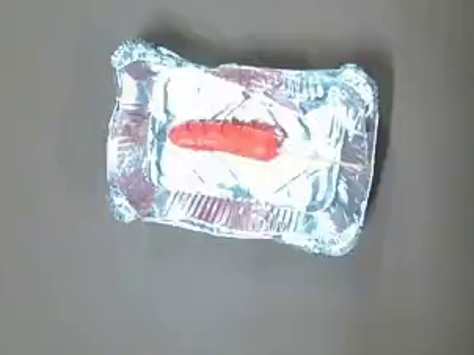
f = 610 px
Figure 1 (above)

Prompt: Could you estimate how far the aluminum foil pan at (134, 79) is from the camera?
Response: ~53.1 cm.

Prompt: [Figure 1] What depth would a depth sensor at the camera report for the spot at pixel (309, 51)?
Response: ~53.5 cm.

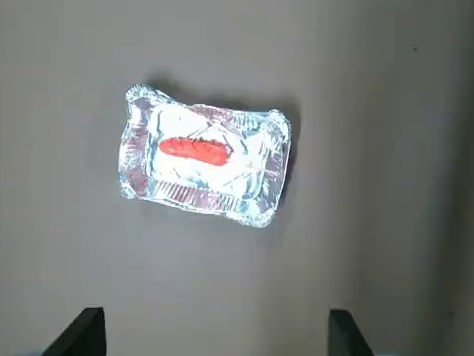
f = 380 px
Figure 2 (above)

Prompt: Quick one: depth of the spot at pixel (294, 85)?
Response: ~53.0 cm.

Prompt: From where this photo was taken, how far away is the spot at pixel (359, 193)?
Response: ~54.7 cm.

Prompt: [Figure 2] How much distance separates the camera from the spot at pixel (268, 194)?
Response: ~52.6 cm.

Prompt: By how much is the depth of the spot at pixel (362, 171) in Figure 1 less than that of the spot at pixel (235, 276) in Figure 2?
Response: 7.8 cm.

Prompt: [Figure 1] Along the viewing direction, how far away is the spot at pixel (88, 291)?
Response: ~61.4 cm.

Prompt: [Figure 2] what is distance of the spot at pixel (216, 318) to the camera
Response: ~60.1 cm.

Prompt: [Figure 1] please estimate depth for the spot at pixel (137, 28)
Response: ~55.8 cm.

